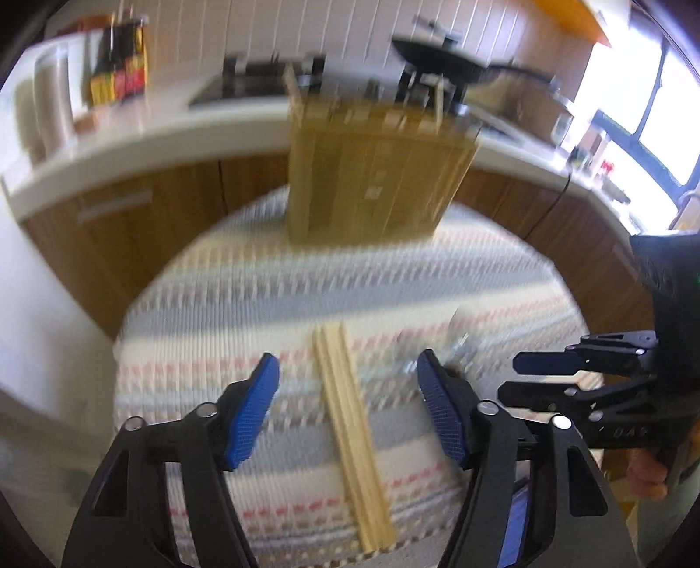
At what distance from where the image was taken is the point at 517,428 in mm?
63

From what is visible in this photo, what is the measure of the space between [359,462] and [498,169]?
21.18 inches

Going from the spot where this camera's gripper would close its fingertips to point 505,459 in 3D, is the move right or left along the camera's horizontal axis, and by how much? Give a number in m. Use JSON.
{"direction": "right", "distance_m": 0.042}

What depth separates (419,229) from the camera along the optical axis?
12.29 inches

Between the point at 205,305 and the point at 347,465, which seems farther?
the point at 205,305

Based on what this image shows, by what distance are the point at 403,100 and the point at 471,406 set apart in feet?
1.84

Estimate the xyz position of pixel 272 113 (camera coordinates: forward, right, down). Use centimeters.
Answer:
(26.6, -9.5, -21.5)

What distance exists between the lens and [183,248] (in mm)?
378

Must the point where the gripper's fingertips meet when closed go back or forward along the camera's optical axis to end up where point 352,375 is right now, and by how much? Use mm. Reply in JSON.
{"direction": "forward", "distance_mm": 86}

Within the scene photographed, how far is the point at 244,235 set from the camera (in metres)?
0.29

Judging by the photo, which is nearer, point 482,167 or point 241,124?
point 241,124

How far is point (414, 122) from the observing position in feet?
0.66

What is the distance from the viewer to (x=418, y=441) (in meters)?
0.19

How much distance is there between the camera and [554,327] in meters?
0.29

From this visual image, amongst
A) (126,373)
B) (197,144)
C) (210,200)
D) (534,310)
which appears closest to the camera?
(126,373)

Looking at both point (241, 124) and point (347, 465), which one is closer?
point (347, 465)

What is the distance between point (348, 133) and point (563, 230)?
961mm

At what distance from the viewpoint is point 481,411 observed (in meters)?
0.07

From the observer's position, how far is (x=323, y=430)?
18.7 centimetres

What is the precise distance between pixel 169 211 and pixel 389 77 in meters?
0.84

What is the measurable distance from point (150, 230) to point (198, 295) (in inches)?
8.30

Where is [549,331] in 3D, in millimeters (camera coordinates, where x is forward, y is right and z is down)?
(286, 269, 56)

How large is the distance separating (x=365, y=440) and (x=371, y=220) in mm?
213

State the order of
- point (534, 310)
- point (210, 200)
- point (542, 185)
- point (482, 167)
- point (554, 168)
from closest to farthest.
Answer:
1. point (534, 310)
2. point (210, 200)
3. point (482, 167)
4. point (554, 168)
5. point (542, 185)

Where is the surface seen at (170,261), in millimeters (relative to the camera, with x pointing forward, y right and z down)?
(385, -307, -48)

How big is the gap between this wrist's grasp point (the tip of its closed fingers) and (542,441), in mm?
95

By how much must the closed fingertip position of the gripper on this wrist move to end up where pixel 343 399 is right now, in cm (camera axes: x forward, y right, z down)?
(7.3, -0.5, 5.3)
